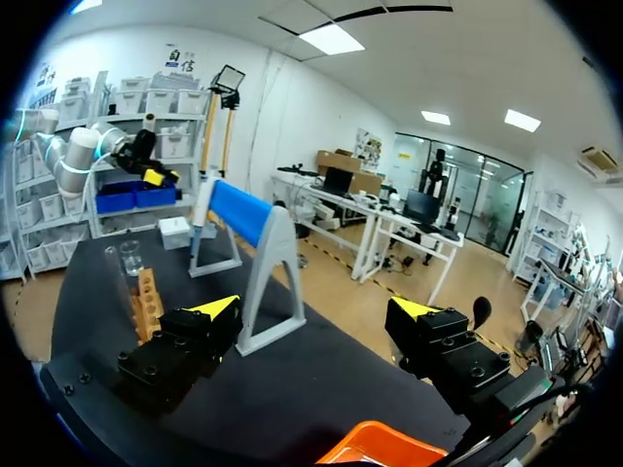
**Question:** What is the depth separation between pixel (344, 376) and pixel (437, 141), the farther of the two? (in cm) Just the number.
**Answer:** 417

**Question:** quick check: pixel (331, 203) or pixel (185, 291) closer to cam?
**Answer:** pixel (185, 291)

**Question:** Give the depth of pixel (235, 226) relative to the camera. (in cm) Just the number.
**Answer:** 34

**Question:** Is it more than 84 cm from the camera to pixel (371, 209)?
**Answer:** yes

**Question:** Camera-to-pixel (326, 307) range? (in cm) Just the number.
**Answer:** 157

